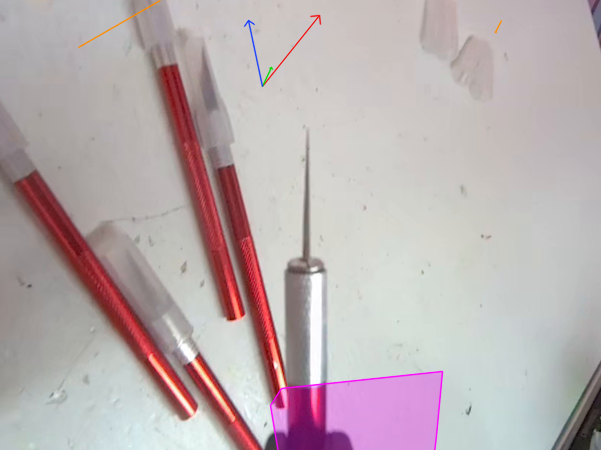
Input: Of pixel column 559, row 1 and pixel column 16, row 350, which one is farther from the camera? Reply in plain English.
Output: Pixel column 559, row 1 sits farther back.
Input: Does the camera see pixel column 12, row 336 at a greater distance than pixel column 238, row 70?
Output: No
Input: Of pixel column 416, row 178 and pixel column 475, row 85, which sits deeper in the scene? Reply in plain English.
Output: Pixel column 475, row 85 is further.
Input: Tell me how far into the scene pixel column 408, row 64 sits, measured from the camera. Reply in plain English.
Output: Approximately 28 centimeters.
